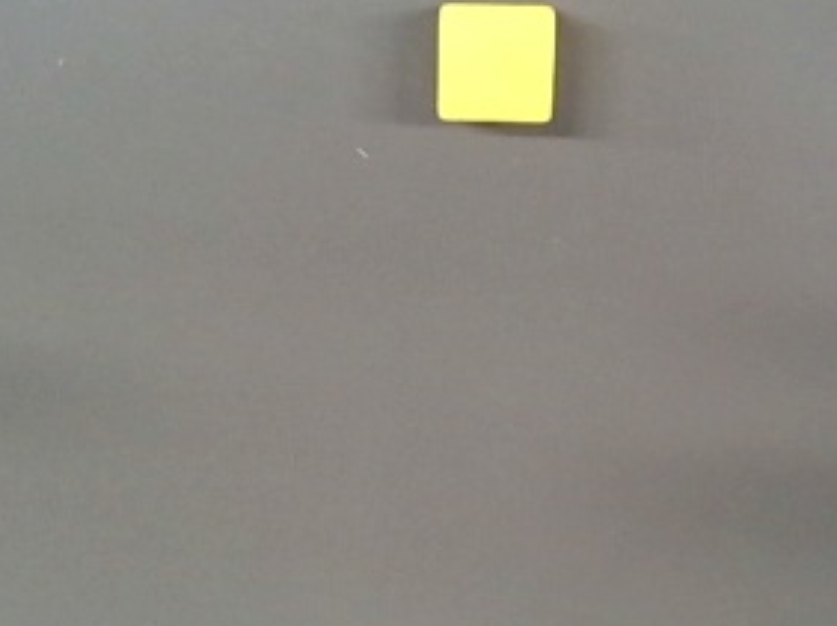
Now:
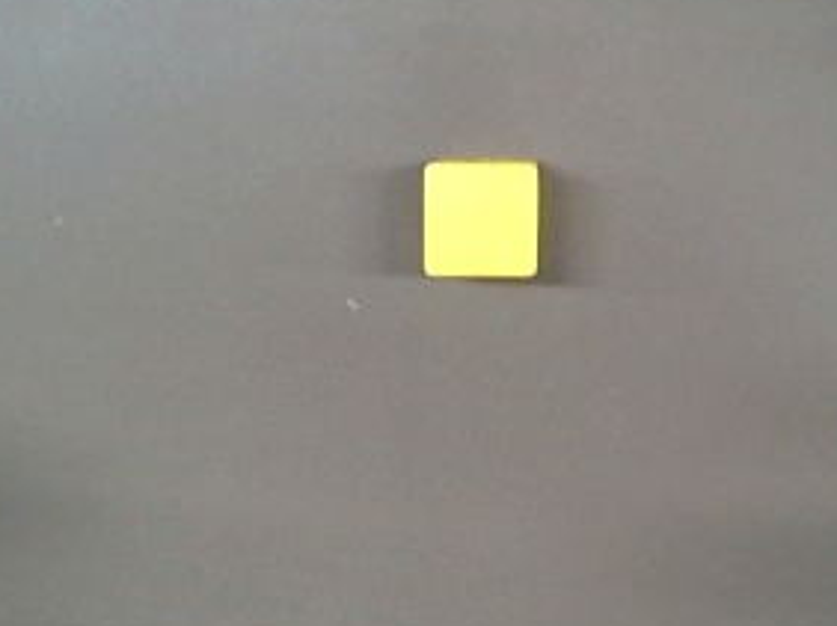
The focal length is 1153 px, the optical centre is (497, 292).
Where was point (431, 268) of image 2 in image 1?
[444, 112]
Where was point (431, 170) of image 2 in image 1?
[446, 12]
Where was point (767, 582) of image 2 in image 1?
[768, 438]
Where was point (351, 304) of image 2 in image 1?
[360, 151]
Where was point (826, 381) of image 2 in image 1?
[836, 238]
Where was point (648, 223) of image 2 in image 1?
[663, 74]
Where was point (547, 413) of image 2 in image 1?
[556, 266]
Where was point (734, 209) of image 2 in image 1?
[751, 61]
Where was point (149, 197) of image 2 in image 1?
[155, 37]
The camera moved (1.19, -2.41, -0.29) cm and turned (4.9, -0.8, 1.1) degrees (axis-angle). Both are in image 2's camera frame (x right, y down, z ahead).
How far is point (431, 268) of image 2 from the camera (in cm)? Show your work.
Same point in image 1: (444, 112)
Lens distortion: small
With the camera's turn undone = (444, 112) rotated by (-4.9, 0.8, -1.1) degrees = (458, 213)
Disparity in y = 213 - 268 = -55 px
Pixels from centre = 213 - 292 = -79 px
Depth = (focal length * move down - pixels from centre * move ahead) / disparity = (1153 * (-2.41) - (-79) * (-0.29)) / (-55) = (-2778.73 - 22.91) / (-55) = -2801.64 / (-55) = 50.9 cm
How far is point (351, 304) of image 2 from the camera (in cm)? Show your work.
Same point in image 1: (360, 151)
Lens distortion: small
With the camera's turn undone = (360, 151) rotated by (-4.9, 0.8, -1.1) degrees = (375, 253)
Disparity in y = 253 - 304 = -51 px
Pixels from centre = 253 - 292 = -39 px
Depth = (focal length * move down - pixels from centre * move ahead) / disparity = (1153 * (-2.41) - (-39) * (-0.29)) / (-51) = (-2778.73 - 11.31) / (-51) = -2790.04 / (-51) = 54.7 cm
